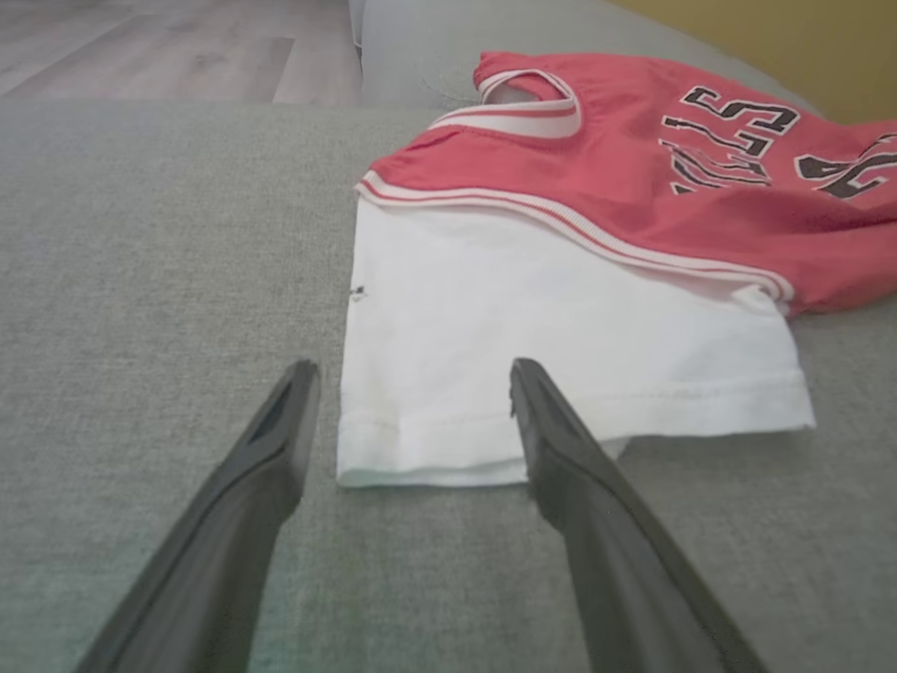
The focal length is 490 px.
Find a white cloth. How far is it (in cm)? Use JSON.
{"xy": [663, 347], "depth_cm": 14.3}
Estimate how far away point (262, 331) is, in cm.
14.6
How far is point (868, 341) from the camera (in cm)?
16.5
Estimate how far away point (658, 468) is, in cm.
12.5
